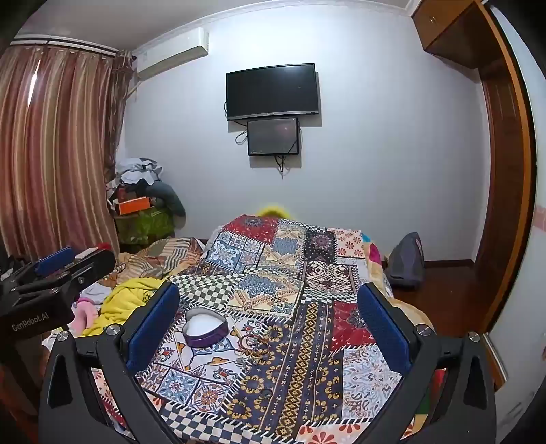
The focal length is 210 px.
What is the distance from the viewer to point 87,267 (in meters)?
0.102

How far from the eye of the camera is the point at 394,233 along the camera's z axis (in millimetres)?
1554

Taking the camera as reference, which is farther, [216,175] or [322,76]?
[216,175]

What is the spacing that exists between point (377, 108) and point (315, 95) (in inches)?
19.91

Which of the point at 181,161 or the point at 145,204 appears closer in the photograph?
the point at 145,204

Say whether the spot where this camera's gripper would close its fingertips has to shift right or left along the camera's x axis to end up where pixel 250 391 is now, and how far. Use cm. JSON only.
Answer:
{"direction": "left", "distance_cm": 2.6}

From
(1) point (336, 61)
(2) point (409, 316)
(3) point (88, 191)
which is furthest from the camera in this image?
(3) point (88, 191)

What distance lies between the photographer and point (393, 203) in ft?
4.870

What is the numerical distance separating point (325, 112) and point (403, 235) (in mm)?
1205

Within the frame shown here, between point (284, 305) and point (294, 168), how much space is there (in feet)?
4.250

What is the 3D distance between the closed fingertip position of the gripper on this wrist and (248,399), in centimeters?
28.0

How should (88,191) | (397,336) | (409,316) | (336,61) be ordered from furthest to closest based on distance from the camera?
(88,191)
(336,61)
(409,316)
(397,336)

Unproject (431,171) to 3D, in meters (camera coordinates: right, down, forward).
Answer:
(1.377, -0.447, 1.309)

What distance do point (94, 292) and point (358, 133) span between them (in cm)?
194.7

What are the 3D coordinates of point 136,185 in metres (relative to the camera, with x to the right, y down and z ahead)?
(-1.108, -0.347, 1.539)

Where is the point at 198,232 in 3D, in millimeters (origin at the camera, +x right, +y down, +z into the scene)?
(-660, 61, 1985)

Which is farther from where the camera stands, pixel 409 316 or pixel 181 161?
pixel 181 161

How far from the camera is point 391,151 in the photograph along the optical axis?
1366mm

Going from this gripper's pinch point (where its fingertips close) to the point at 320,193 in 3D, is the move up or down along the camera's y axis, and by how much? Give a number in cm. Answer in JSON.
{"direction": "up", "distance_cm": 29.1}

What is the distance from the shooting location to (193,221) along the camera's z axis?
1958 millimetres

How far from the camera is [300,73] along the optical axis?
50.61 inches

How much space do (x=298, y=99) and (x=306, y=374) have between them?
5.299 ft

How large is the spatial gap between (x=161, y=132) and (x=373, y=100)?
6.348 feet

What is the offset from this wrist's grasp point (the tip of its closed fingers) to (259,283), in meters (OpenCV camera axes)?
(-0.019, 0.125, 0.442)

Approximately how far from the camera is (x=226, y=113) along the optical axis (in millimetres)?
1518

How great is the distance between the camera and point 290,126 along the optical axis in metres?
1.438

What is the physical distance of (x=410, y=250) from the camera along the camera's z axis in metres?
1.352
